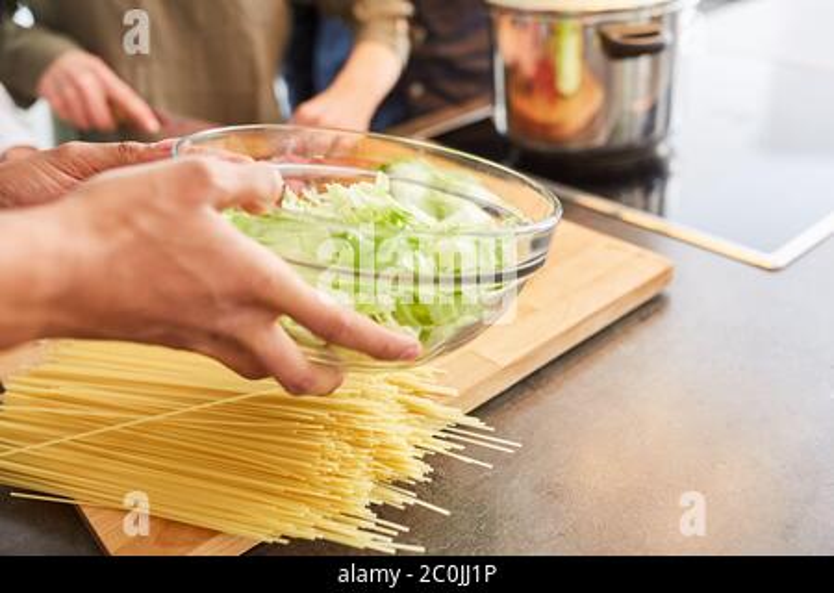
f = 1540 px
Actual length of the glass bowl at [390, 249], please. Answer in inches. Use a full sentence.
The true length of the glass bowl at [390, 249], not its pixel size, is 8.8 inches.
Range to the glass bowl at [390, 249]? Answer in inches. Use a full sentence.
The distance between the lens and the glass bowl at [390, 249] is 35.1 inches.
